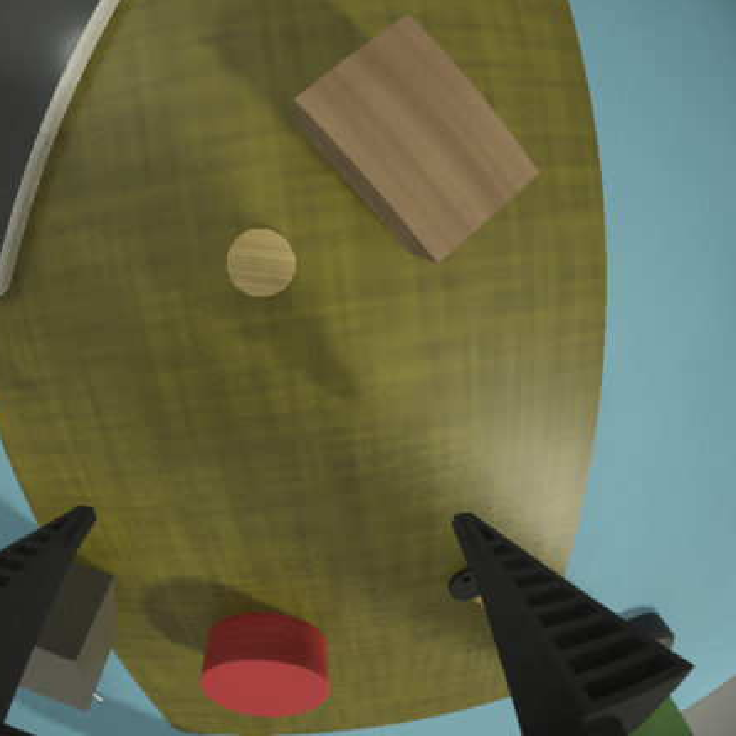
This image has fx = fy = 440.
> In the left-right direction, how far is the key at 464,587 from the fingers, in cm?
Right 7.3 centimetres.
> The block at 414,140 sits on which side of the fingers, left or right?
Right.
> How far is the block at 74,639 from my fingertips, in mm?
About 91 millimetres.
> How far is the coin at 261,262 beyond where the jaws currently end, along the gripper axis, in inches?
About 1.0 inches.
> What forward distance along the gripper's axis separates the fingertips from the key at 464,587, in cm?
About 2.7 centimetres.
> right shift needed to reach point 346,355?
Yes.
